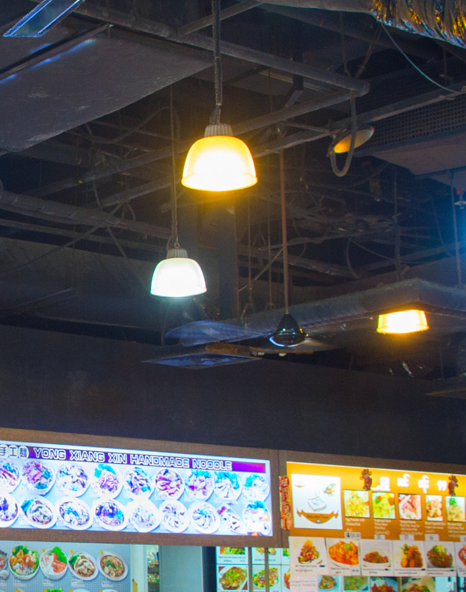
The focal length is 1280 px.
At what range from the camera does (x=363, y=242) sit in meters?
12.3

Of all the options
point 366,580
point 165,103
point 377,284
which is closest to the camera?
point 165,103

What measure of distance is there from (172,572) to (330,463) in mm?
2047

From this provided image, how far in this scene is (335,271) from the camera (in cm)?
1213

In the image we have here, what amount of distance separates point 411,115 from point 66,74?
10.1 ft

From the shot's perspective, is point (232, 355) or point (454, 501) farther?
point (454, 501)

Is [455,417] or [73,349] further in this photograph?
[455,417]

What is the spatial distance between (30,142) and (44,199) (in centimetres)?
159

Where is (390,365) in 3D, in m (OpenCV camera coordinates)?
(1.80, 0.79, 14.60)

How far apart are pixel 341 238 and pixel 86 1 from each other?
629 centimetres

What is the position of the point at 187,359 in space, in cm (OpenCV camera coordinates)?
(-35, 49, 996)

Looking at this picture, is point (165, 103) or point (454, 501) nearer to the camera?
point (165, 103)

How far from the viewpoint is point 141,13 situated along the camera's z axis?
21.0 ft

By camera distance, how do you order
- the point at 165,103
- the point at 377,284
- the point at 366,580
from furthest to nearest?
the point at 366,580 → the point at 377,284 → the point at 165,103

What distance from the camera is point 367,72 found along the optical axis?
887cm

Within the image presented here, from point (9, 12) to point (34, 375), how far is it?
16.6 feet

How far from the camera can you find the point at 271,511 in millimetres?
12170

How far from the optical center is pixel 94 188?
9.91 metres

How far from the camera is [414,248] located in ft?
40.0

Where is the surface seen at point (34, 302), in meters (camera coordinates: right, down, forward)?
(-1.58, 0.05, 10.26)

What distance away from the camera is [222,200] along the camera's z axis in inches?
409

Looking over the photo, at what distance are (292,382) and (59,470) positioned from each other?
10.2ft

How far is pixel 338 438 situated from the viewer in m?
13.3
